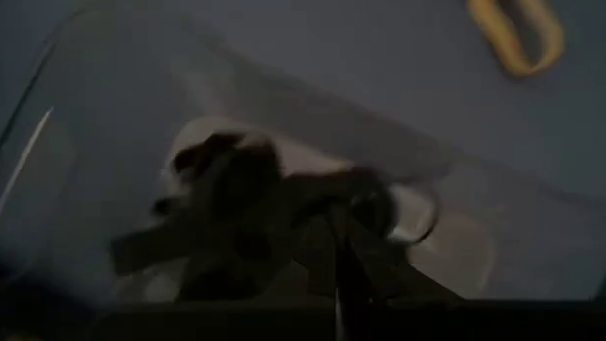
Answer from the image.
> Range to the spot at <214, 71> (mm)? A rough figure will do.
224 mm
> Give the depth of the spot at <252, 196> relative to the camera. Give it in mm. A rough figure will do.
202 mm
> Farther one, the spot at <289, 144> or the spot at <295, 289>?
the spot at <289, 144>
> From the camera, how far is the spot at <228, 240> (mm)? A rough figure will do.
201 mm
> Let me check the distance from the spot at <214, 71> to the spot at <252, 196>. Give it in mm. A rough figure will do.
92 mm
> The spot at <10, 151> — depth (mm)? A rough figure will do.
213 mm
> Find the depth of the spot at <363, 35>. Give it in mm. A rough figure will do.
231 mm
